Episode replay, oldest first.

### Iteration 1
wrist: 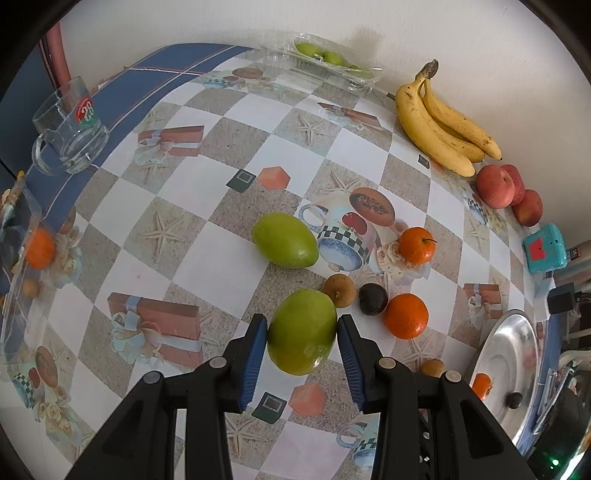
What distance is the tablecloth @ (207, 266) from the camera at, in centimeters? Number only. 17.6

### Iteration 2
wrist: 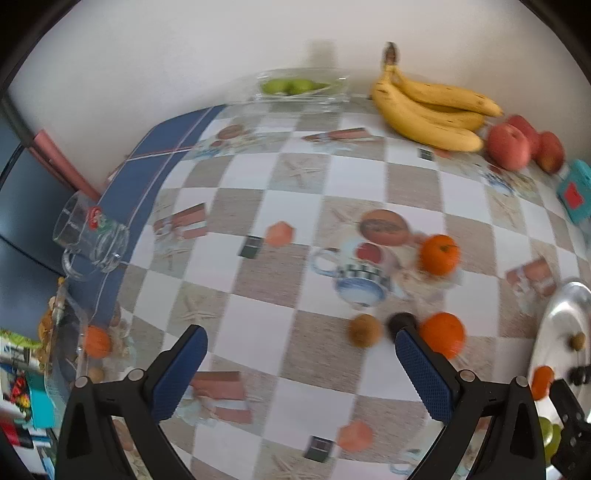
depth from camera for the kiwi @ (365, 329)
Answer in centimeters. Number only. 15.7

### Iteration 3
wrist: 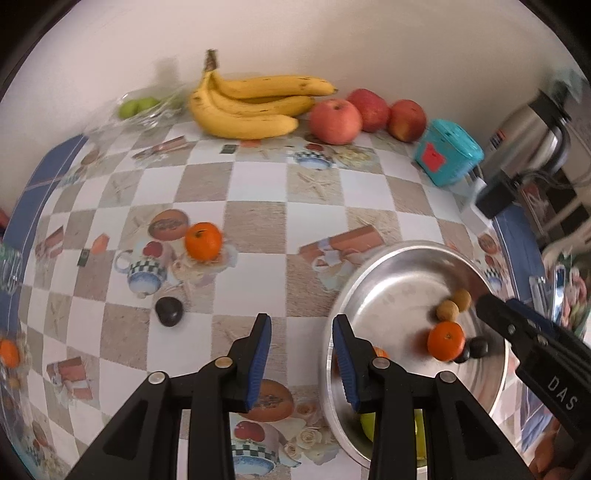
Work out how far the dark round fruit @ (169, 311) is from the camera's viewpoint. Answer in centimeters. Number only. 16.9
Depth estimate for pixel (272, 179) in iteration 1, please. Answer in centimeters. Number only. 21.0
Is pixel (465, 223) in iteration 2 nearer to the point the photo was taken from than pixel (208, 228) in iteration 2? yes

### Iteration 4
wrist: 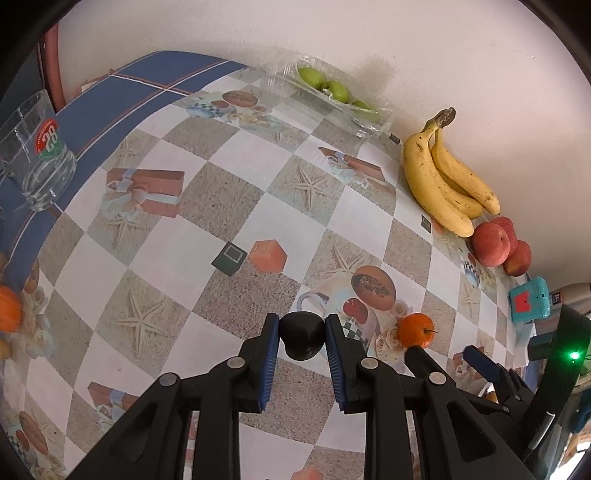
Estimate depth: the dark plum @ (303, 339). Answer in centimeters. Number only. 10.8
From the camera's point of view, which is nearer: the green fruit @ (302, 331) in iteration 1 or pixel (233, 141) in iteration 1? green fruit @ (302, 331) in iteration 1
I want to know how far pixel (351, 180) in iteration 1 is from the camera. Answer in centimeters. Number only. 22.6
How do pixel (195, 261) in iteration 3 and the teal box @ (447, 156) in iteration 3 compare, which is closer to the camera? pixel (195, 261) in iteration 3
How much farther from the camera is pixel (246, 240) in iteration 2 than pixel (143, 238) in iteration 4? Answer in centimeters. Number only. 7.6
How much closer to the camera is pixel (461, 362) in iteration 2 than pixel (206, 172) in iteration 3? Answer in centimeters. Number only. 10.3
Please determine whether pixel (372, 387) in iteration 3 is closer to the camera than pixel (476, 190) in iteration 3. yes
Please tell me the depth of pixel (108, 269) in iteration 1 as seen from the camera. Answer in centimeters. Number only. 15.5
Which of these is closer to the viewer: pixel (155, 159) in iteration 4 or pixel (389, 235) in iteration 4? pixel (155, 159) in iteration 4
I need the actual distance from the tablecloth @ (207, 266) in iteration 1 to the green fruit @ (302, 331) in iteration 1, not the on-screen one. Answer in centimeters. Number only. 10.8
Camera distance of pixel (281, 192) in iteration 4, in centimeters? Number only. 20.8
